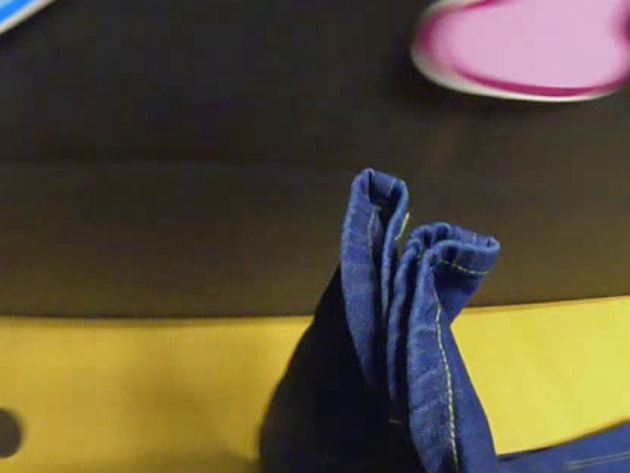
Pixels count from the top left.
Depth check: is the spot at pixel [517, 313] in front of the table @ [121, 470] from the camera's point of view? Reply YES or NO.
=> NO
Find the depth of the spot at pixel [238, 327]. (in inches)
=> approximately 19.3 inches
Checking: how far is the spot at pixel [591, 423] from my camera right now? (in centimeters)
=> approximately 40.7 centimeters
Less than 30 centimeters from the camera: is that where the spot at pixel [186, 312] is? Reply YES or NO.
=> NO
